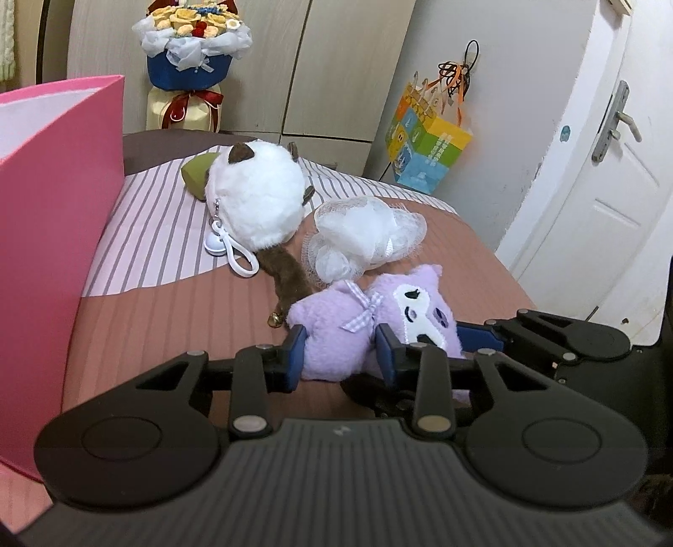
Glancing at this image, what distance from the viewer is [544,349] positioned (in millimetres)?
132

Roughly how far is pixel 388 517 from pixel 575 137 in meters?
0.708

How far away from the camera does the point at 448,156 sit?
672 millimetres

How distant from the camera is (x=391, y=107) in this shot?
99.5cm

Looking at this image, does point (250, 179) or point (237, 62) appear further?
point (237, 62)

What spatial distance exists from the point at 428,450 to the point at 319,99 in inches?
40.01

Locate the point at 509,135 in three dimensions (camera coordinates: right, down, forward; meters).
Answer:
(0.365, -0.268, 0.567)

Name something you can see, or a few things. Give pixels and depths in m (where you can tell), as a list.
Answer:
- white fluffy cat plush [256, 197]: 0.199 m
- white mesh bath pouf [366, 240]
- pink box [55, 219]
- bed [176, 319]: 0.165 m

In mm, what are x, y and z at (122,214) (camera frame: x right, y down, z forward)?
(-186, -39, 221)

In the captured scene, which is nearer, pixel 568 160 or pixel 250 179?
pixel 250 179

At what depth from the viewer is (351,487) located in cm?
4.4

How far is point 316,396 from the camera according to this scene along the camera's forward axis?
6.07 inches

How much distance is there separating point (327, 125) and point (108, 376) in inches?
39.35

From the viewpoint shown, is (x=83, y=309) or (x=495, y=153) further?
(x=495, y=153)

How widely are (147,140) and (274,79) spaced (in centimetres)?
60.1

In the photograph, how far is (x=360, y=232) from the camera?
0.661 ft

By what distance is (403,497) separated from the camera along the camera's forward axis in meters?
0.041

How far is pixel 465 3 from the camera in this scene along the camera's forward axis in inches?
24.32
